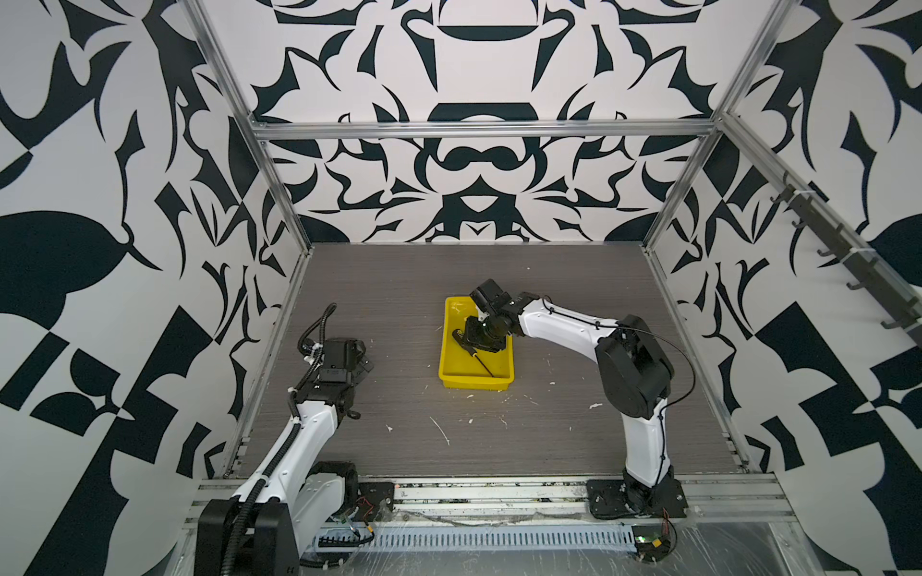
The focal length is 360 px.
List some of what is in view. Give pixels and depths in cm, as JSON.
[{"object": "aluminium cage frame", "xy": [825, 212], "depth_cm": 65.9}]
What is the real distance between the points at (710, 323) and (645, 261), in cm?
31.8
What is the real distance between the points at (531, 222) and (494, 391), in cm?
58.6
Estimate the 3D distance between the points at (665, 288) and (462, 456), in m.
0.839
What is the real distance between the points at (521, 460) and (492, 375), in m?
0.197
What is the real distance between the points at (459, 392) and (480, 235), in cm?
56.4
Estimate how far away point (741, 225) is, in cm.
87.9
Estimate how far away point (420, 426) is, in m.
0.858
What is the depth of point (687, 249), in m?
1.085
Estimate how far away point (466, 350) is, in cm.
95.6
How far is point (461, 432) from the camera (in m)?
0.851
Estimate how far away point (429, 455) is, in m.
0.823
